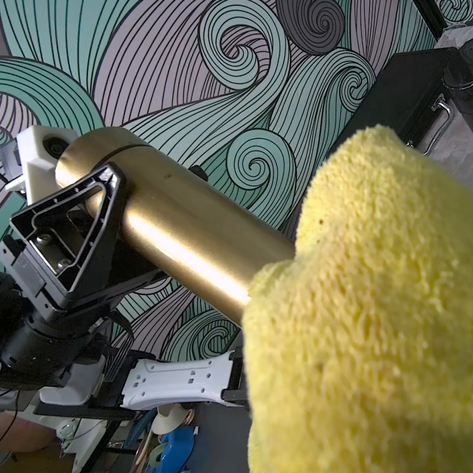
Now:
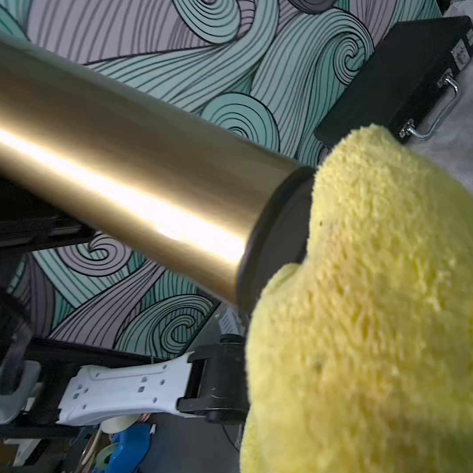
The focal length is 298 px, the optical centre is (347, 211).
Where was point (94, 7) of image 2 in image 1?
[143, 73]
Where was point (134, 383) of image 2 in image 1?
[184, 375]
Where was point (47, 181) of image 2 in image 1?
moved
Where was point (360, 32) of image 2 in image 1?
[362, 65]
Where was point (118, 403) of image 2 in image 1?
[172, 392]
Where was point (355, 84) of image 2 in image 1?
[360, 110]
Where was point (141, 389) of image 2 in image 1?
[190, 381]
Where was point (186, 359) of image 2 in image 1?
[227, 356]
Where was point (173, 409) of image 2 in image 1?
[218, 398]
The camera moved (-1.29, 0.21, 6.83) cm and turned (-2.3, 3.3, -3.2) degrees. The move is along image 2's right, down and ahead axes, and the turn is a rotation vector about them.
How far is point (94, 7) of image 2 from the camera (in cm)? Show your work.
Same point in image 1: (143, 73)
Lens distortion: small, but non-square pixels can throw off triangulation
Depth ≈ 42.2 cm
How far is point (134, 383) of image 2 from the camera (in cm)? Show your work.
Same point in image 1: (184, 375)
Lens distortion: small, but non-square pixels can throw off triangulation
Depth ≈ 36.4 cm
